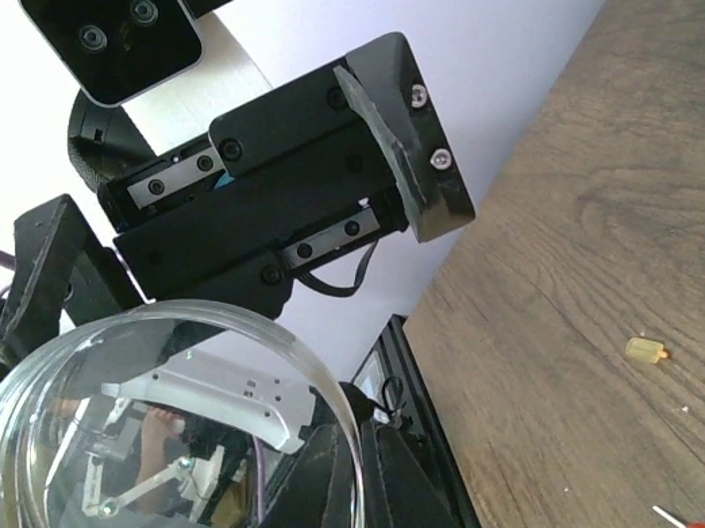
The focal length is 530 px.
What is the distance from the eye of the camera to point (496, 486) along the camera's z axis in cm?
46.4

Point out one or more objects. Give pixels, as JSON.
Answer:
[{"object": "clear round lid", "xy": [147, 459]}]

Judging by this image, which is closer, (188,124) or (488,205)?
(188,124)

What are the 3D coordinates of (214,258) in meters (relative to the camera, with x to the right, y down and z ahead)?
(-0.051, -0.002, 0.192)

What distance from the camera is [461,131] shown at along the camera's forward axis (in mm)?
765

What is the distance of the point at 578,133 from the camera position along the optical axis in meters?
0.59

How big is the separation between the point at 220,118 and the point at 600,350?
1.202 feet

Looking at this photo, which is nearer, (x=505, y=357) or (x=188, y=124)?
(x=188, y=124)

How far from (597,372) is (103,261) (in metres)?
0.38

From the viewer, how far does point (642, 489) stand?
13.30 inches

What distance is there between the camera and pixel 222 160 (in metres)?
0.18

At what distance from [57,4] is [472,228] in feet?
2.08

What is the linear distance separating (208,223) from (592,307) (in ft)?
1.22

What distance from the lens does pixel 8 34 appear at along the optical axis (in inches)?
24.93

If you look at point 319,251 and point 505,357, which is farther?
point 505,357

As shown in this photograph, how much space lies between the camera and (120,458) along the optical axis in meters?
0.10

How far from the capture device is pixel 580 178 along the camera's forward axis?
21.62 inches

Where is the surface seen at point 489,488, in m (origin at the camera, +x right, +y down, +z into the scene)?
(0.123, 0.201, 0.471)
